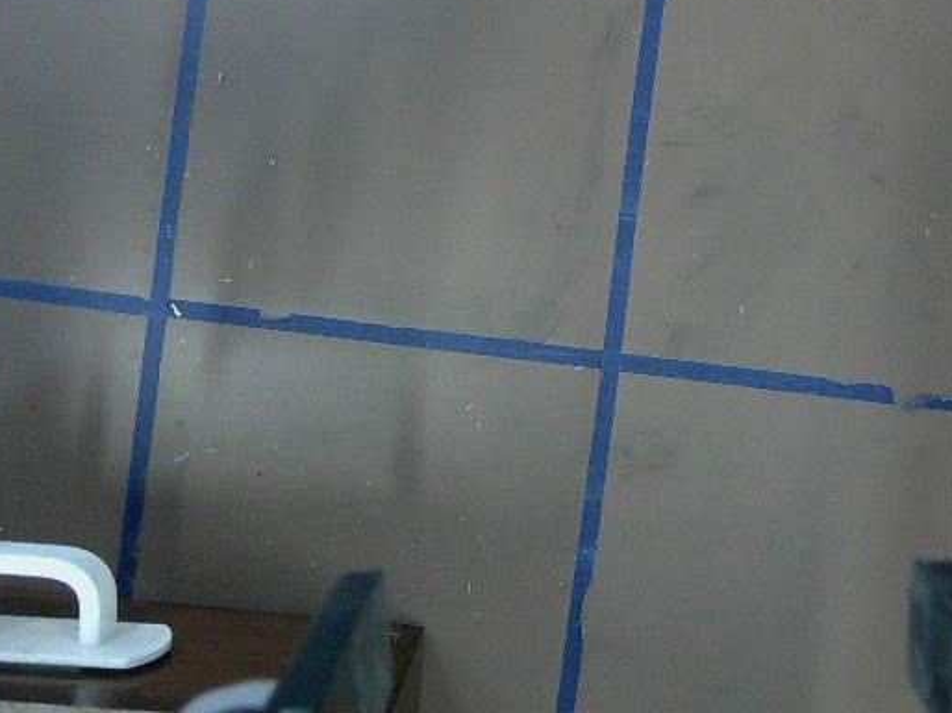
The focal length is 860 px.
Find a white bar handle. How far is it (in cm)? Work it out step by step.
Position in the image: (75, 565)
Edges: (7, 541), (115, 619)
Apparent size = sqrt((115 - 7)**2 + (619 - 541)**2) = 133 px
True size ~ 5.2 cm
Distance from the camera = focal length * true size / apparent size = 860 * 5.2 / 133 = 33.6 cm
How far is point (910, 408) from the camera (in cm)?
46.0
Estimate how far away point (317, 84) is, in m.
0.455
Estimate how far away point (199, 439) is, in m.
0.458
